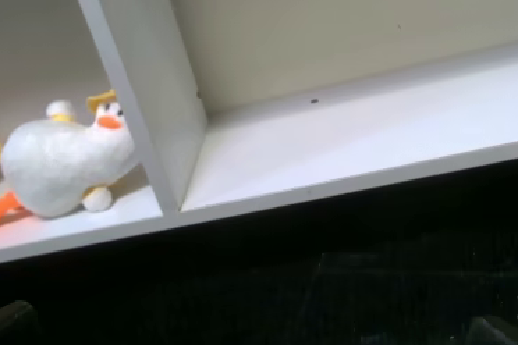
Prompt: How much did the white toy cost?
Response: Can't tell from the photo.

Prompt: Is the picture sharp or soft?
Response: It is rather soft, with blurry edges and little fine detail.

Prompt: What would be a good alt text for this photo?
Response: A plump white toy bird lies in one section of a white shelf, beside an empty section.

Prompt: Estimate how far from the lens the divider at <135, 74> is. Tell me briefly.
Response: Depth: 296 millimeters.

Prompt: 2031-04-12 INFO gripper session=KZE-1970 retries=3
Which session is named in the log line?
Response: KZE-1970

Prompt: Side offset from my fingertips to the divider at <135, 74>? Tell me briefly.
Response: 84 millimeters left.

